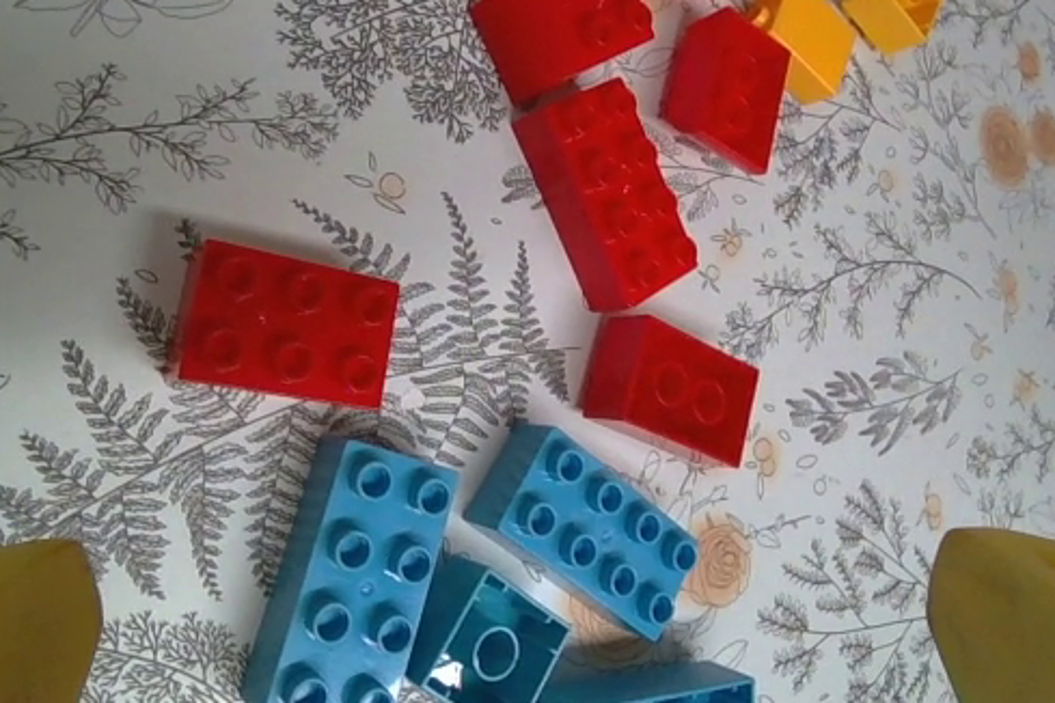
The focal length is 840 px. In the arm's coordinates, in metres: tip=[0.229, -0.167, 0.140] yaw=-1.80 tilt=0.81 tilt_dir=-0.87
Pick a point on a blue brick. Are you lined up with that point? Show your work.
Blue brick: pixel (333, 641)
Spot straight below the gripper: (232, 487)
Offset right in the picture ~ 0.018 m
Offset up in the picture ~ -0.033 m
Picture right, in the arm's axes = (cos(yaw), sin(yaw)) = (cos(-1.80), sin(-1.80)) = (-0.227, -0.974)
Picture up, in the arm's axes = (-sin(yaw), cos(yaw)) = (0.974, -0.227)
Move = offset right * picture right + offset up * picture up = 0.018 * (-0.227, -0.974) + (-0.033) * (0.974, -0.227) = (-0.036, -0.010) m
Goal = tip + move = (0.229, -0.167) + (-0.036, -0.010) = (0.193, -0.177) m
Length of the move = sqrt((-0.036)**2 + (-0.010)**2) = 0.037 m
Lined up (within 0.02 m)? 0.037 >= 0.02, so no
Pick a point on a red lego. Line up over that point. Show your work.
Red lego: pixel (281, 326)
Spot straight below the gripper: (232, 487)
Offset right in the picture ~ 0.006 m
Offset up in the picture ~ 0.037 m
Picture right, in the arm's axes = (cos(yaw), sin(yaw)) = (cos(-1.80), sin(-1.80)) = (-0.227, -0.974)
Picture up, in the arm's axes = (-sin(yaw), cos(yaw)) = (0.974, -0.227)
Move = offset right * picture right + offset up * picture up = 0.006 * (-0.227, -0.974) + 0.037 * (0.974, -0.227) = (0.035, -0.014) m
Goal = tip + move = (0.229, -0.167) + (0.035, -0.014) = (0.264, -0.181) m
Length of the move = sqrt(0.035**2 + (-0.014)**2) = 0.038 m
Lined up before the move (within 0.02 m)? 0.038 >= 0.02, so no
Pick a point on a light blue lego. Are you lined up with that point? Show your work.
Light blue lego: pixel (486, 645)
Spot straight below the gripper: (232, 487)
Offset right in the picture ~ 0.062 m
Offset up in the picture ~ -0.042 m
Picture right, in the arm's axes = (cos(yaw), sin(yaw)) = (cos(-1.80), sin(-1.80)) = (-0.227, -0.974)
Picture up, in the arm's axes = (-sin(yaw), cos(yaw)) = (0.974, -0.227)
Move = offset right * picture right + offset up * picture up = 0.062 * (-0.227, -0.974) + (-0.042) * (0.974, -0.227) = (-0.055, -0.051) m
Goal = tip + move = (0.229, -0.167) + (-0.055, -0.051) = (0.174, -0.218) m
Length of the move = sqrt((-0.055)**2 + (-0.051)**2) = 0.075 m
Lined up (within 0.02 m)? 0.075 >= 0.02, so no
